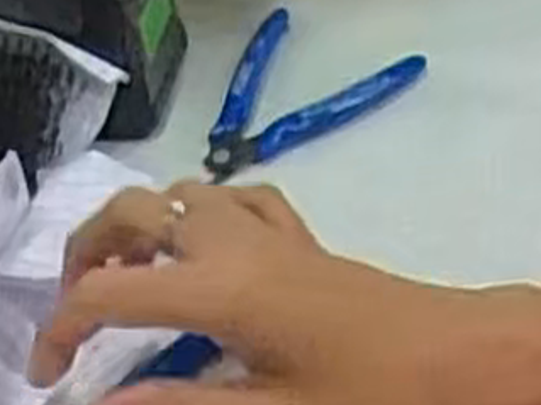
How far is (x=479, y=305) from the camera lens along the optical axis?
1.309 feet

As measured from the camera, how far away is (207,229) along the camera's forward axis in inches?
16.29

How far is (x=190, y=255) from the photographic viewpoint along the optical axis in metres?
0.40

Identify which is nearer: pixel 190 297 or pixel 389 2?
pixel 190 297

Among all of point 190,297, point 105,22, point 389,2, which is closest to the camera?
point 190,297

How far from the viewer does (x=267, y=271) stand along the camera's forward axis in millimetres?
398

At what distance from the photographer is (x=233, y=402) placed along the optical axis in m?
0.40

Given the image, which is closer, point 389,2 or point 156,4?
point 156,4

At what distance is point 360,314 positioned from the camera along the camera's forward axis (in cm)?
38.9

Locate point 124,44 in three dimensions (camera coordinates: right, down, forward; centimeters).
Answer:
(-6.3, -6.8, 56.9)

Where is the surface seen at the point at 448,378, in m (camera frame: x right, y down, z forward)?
(0.051, 0.050, 0.382)

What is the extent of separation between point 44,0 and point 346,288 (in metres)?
0.22

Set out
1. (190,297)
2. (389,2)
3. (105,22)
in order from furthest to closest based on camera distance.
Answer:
(389,2)
(105,22)
(190,297)

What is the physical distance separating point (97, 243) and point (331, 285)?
0.08m

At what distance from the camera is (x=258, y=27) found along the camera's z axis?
0.62m

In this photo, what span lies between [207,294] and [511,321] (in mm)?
90

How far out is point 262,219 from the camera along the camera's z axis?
16.86 inches

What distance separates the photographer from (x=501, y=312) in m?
0.40

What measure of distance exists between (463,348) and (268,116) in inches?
8.55

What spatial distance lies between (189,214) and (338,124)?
0.546 feet

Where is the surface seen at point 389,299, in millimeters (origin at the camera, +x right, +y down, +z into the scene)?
(36, 29, 401)

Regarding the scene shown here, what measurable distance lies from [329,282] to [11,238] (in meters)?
0.15

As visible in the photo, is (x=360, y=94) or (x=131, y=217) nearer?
(x=131, y=217)
